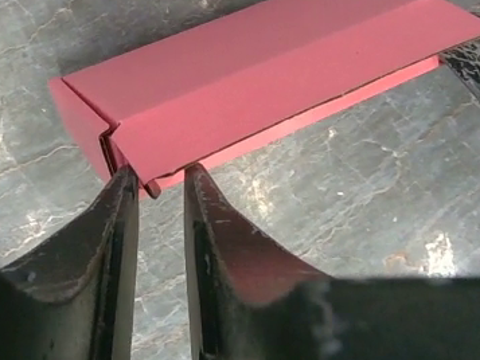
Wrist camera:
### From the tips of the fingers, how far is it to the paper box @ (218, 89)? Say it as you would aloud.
four centimetres

